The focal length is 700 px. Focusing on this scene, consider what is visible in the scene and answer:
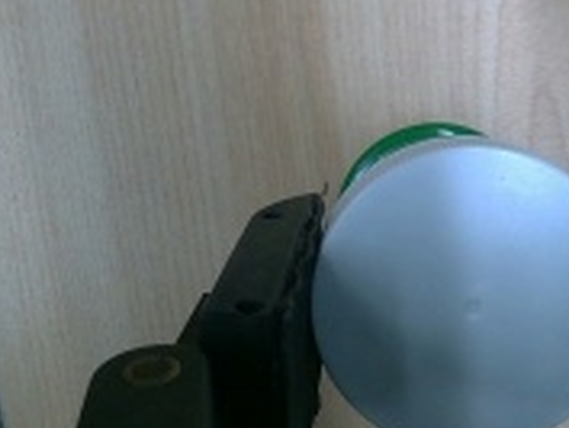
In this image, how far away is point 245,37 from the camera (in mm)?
155

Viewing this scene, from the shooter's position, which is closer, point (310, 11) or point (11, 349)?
point (310, 11)

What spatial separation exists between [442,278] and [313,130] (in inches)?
3.10

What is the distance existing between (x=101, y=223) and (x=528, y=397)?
0.364 ft

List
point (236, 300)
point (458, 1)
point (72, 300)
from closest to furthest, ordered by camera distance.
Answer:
point (236, 300) < point (458, 1) < point (72, 300)

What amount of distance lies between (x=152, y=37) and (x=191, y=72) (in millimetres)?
11

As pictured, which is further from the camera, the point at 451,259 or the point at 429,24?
the point at 429,24

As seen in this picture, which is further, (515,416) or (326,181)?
(326,181)

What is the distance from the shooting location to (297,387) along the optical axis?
0.08 meters

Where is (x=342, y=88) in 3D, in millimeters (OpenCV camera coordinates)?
(13, -28, 154)

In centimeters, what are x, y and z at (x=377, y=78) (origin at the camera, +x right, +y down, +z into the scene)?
(2.1, -3.0, 15.3)

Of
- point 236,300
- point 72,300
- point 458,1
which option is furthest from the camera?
point 72,300

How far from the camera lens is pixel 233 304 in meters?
0.08

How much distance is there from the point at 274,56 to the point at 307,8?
0.041 feet

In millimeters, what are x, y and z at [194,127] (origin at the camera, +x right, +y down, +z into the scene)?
(-19, -19, 160)

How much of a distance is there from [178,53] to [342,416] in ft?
0.30

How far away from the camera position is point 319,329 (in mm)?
88

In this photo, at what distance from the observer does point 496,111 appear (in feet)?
0.49

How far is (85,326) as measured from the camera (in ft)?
0.57

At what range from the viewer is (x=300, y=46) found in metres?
0.15

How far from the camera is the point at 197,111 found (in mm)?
160

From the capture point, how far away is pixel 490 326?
8.4 cm
